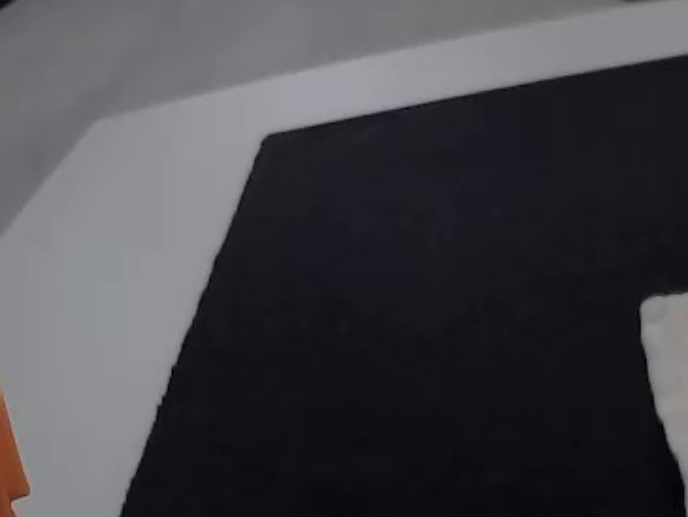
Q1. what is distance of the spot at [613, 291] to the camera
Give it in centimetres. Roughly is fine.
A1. The estimated depth of the spot at [613, 291] from the camera is 54 cm.

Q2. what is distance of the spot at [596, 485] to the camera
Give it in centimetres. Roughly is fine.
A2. The estimated depth of the spot at [596, 485] from the camera is 40 cm.

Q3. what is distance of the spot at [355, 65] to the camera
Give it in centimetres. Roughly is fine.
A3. The estimated depth of the spot at [355, 65] from the camera is 104 cm.

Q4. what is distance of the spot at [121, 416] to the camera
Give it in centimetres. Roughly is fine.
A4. The estimated depth of the spot at [121, 416] from the camera is 55 cm.

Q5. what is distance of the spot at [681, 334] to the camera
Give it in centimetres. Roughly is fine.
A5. The estimated depth of the spot at [681, 334] from the camera is 48 cm.

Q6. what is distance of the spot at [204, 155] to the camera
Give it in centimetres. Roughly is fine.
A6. The estimated depth of the spot at [204, 155] from the camera is 90 cm.

